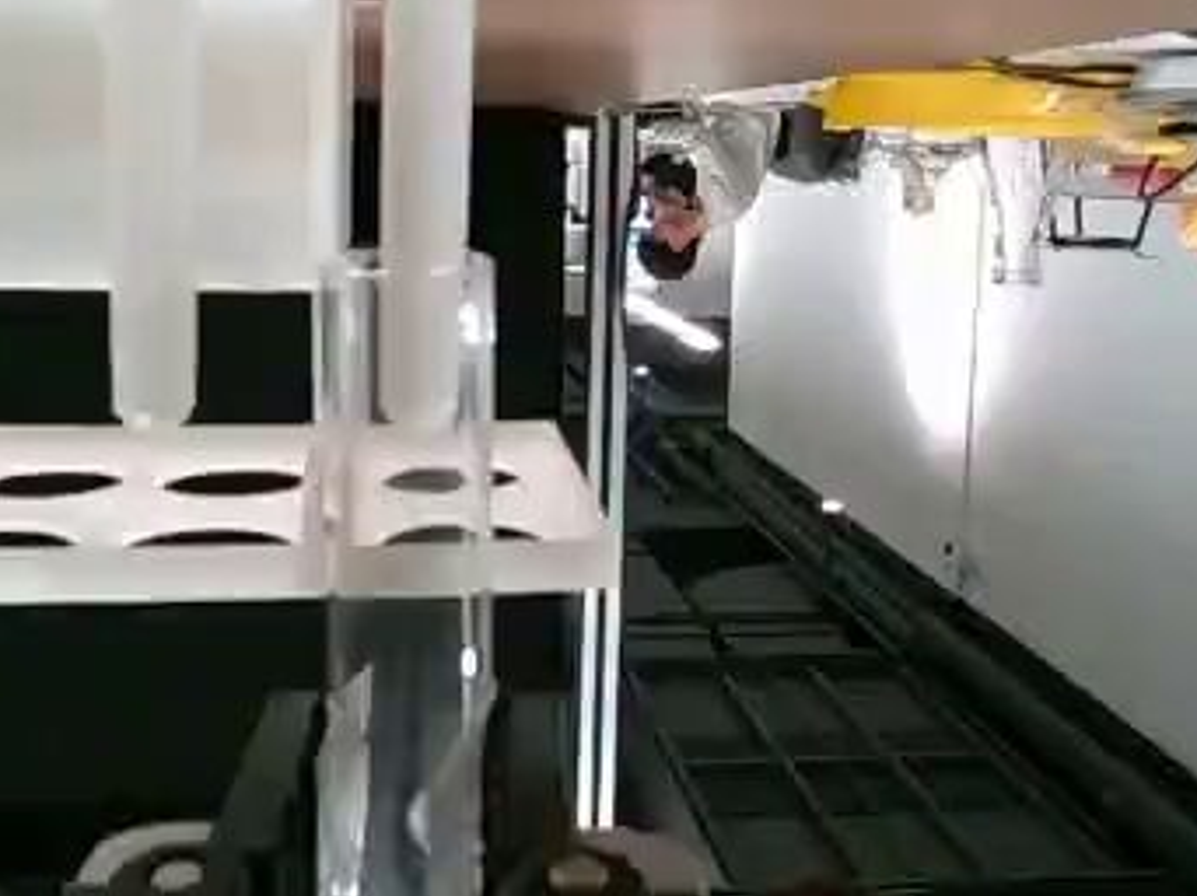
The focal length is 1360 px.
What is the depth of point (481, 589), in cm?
14.0
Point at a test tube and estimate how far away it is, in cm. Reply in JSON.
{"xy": [397, 484], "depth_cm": 13.6}
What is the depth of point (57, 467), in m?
0.202
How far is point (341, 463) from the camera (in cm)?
13.7
